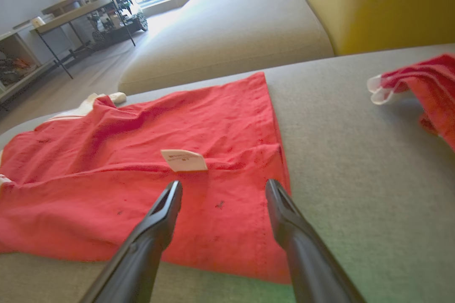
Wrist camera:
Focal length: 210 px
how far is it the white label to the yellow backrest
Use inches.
Approximately 16.7 inches.
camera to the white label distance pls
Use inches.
Approximately 6.2 inches.
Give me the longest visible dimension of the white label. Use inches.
Approximately 1.2 inches.
